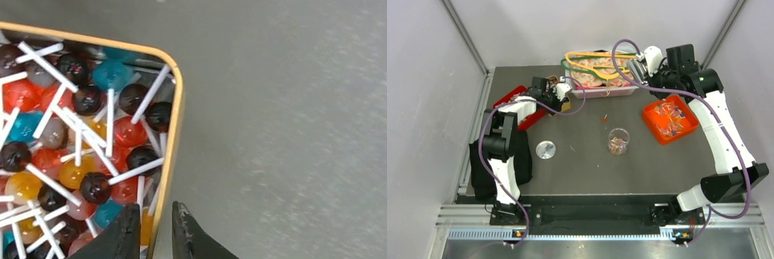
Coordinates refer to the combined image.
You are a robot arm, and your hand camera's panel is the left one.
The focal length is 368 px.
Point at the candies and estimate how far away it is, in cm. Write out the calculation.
Position in the image: (7, 146)
Edges: (14, 142), (14, 172)
Span in the image = 172 − 142 = 30 px
Physical span ≈ 1.2 cm
Distance from the camera = focal length × physical span / span in the image = 368 × 1.2 / 30 = 14.7 cm
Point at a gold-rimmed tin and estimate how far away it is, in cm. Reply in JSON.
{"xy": [164, 118], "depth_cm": 14.3}
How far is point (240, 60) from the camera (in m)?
0.163
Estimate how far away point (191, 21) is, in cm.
16.4
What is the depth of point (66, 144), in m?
0.152
